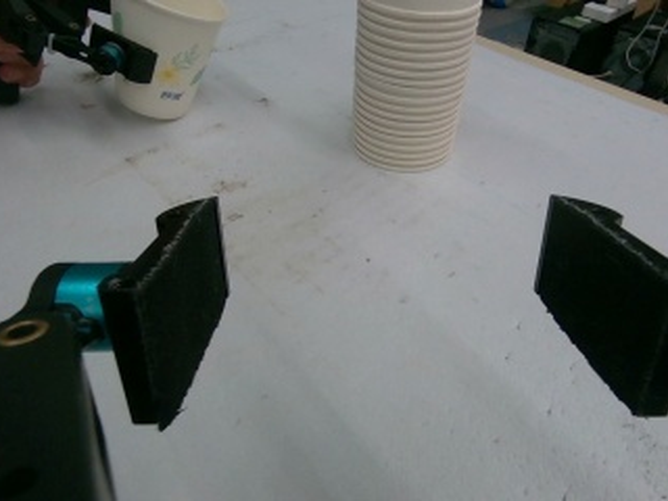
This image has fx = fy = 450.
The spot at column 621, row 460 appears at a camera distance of 0.169m.
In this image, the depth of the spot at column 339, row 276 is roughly 0.235m.
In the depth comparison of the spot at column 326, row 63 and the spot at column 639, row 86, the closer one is the spot at column 326, row 63.
